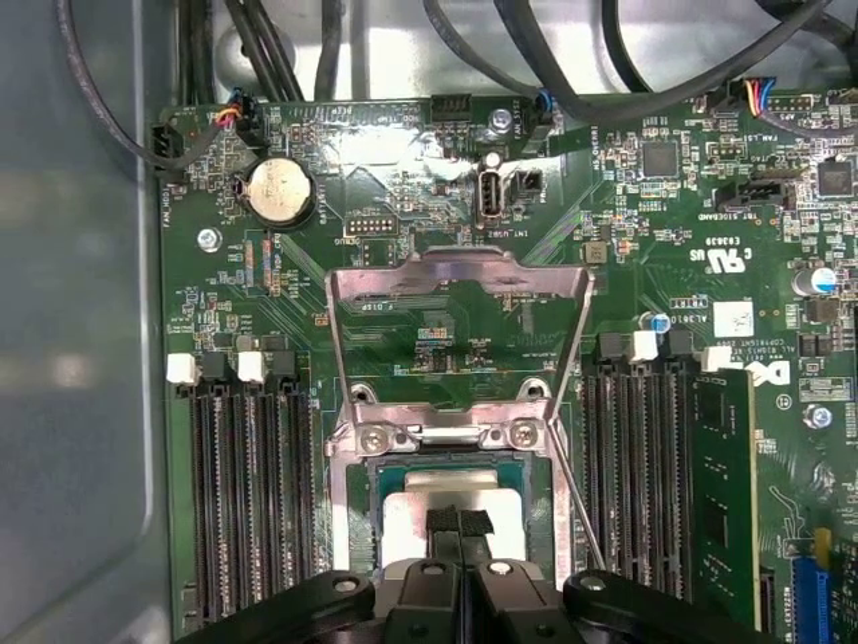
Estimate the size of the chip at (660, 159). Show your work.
Physical span ≈ 1.2 cm
Edge pixels: (642, 159), (677, 159)
Span in pixels = 677 − 642 = 35 px
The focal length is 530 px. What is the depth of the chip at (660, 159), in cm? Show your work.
Depth = focal length × physical span / span in pixels = 530 × 1.2 / 35 = 18.2 cm
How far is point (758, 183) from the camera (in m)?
0.16
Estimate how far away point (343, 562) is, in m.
0.17
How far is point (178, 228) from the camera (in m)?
0.17
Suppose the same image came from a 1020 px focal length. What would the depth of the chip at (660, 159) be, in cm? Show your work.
Depth = focal length × physical span / span in pixels = 1020 × 1.2 / 35 = 35.0 cm
